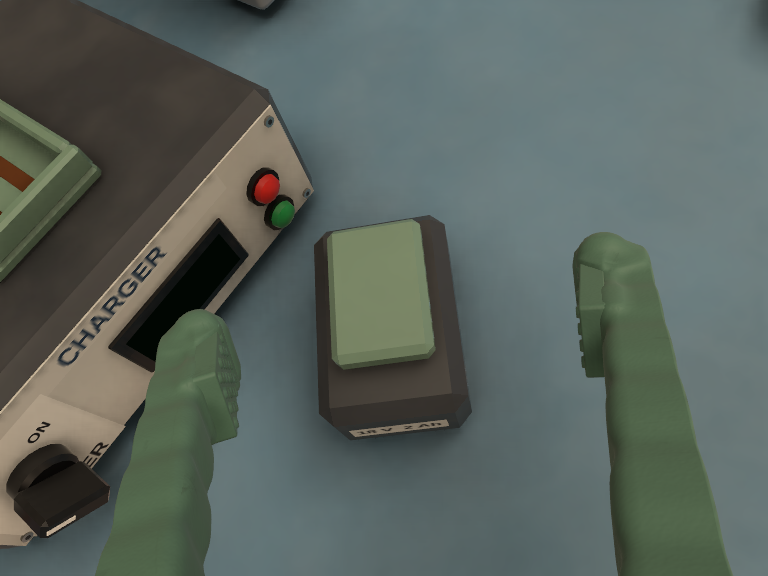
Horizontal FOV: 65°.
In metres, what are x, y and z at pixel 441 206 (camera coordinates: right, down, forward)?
(0.030, -0.042, 0.312)

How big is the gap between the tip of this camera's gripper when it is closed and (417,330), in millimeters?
58

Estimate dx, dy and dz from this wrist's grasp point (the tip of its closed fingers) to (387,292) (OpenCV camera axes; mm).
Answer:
(-3, -5, 65)

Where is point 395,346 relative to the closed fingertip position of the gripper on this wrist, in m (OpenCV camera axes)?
(0.000, 0.016, 0.055)

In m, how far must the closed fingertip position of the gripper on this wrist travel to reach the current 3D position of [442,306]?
0.075

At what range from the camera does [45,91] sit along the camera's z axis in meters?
0.276

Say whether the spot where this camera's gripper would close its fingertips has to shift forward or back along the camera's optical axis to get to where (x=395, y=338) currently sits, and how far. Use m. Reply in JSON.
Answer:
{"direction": "forward", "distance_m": 0.057}

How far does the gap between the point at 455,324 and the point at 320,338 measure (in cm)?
5.7

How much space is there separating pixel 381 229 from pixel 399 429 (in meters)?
0.083

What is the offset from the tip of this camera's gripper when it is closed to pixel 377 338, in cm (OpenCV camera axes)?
(-0.7, 1.3, 5.8)

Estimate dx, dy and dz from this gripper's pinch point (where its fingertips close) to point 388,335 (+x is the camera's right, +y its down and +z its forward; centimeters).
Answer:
(-0.3, 1.2, 5.8)

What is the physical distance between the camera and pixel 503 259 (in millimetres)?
293

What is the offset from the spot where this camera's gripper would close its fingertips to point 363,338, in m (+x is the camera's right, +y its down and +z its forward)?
(-0.012, 0.013, 0.059)

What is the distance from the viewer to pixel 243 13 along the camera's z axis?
0.403 m

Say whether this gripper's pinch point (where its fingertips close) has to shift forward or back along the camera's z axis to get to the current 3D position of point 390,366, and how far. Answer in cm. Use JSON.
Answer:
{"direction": "forward", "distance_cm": 6.5}

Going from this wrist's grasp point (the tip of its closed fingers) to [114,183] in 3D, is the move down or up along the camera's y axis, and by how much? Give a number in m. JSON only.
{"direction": "up", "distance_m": 0.049}

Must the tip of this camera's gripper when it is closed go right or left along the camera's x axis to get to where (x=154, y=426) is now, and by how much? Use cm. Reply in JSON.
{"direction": "left", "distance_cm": 5.1}

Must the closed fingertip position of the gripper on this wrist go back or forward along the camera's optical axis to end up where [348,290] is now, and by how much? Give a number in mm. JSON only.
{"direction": "forward", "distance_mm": 69}

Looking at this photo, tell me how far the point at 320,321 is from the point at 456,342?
0.191 ft

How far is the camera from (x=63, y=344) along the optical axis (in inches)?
8.86
